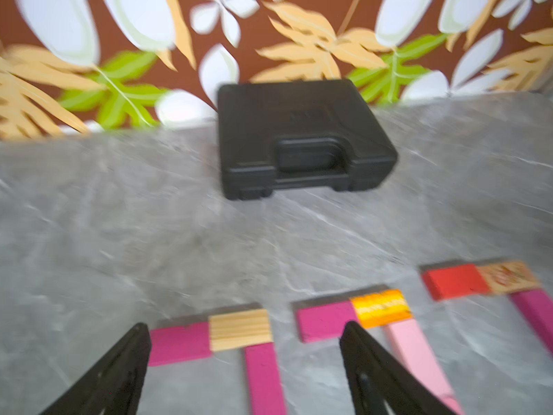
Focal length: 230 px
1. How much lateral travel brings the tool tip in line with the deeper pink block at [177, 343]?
left: 63 mm
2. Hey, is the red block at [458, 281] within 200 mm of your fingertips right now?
no
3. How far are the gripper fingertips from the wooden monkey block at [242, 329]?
150 mm
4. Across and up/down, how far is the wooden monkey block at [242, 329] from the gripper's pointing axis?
left: 2 mm, down: 119 mm
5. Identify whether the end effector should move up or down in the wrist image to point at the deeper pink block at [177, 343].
down
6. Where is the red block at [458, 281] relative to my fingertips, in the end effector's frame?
right: 241 mm, down: 102 mm, forward: 134 mm
